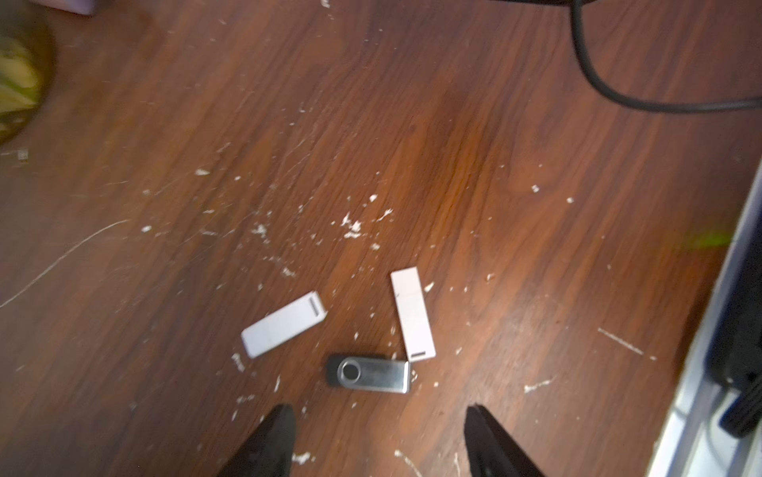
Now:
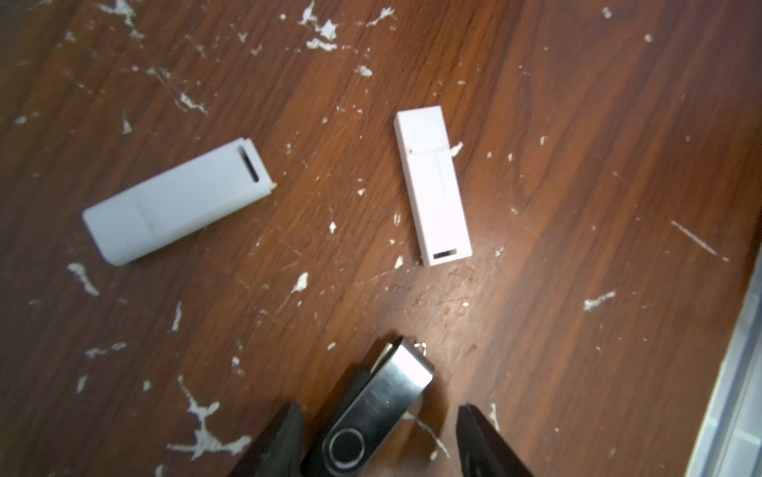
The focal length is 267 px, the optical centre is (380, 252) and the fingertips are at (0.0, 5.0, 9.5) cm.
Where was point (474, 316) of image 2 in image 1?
[442, 392]
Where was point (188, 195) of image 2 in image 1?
[285, 323]
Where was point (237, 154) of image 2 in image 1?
[309, 302]
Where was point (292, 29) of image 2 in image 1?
[337, 228]
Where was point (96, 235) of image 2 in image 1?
[245, 342]
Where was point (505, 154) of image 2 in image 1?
[462, 287]
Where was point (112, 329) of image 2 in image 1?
[248, 388]
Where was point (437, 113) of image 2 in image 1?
[414, 272]
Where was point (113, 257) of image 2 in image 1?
[251, 353]
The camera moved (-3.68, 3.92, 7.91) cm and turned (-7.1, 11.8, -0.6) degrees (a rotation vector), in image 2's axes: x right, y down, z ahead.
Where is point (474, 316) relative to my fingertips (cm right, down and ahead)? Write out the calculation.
In image 1: (442, 392)
Lens distortion: small
Corrected for the turn = (442, 392) rotated by (7.1, -11.8, 0.6) degrees = (383, 350)
Parallax in x = 383 − 474 = -91 px
Pixels from centre = 383 − 380 = 3 px
Depth = (focal length × move right − pixels from centre × move ahead) ÷ parallax = (267 × (-3.68) − 3 × 7.91) ÷ (-91) = (-982.56 − 23.73) ÷ (-91) = -1006.29 ÷ (-91) = 11.1 cm
Right of the camera ≈ 3.9 cm
Down from the camera ≈ 2.4 cm
From the fingertips = (right, down, depth) − fingertips = (3.9, 2.4, 11.1) − (0.0, 5.0, 9.5) = (3.9, -2.6, 1.6) cm
If I closed now, would that point be between the fingertips? no
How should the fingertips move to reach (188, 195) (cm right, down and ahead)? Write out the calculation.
In image 1: (285, 323)
Lens distortion: small, but non-square pixels can throw off triangulation
Depth ≈ 8.7 cm
Right of the camera = (x − centre x) × depth ÷ focal length = (188 − 380) × 8.7 ÷ 267 = -6.3 cm
Down from the camera = (y − centre y) × depth ÷ focal length = (195 − 252) × 8.7 ÷ 267 = -1.9 cm
From the fingertips = (right, down, depth) − fingertips = (-6.3, -1.9, 8.7) − (0.0, 5.0, 9.5) = (-6.3, -6.9, -0.8) cm
If I closed now, would that point be between the fingertips? no
